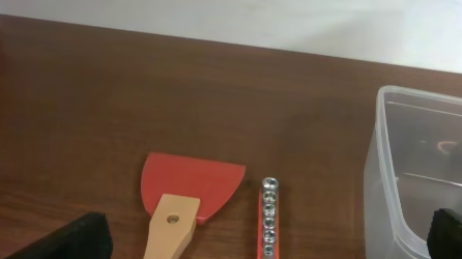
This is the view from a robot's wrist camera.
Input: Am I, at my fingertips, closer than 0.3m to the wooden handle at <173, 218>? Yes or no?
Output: Yes
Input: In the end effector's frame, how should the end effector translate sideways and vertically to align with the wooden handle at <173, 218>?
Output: Left 0.080m, down 0.129m
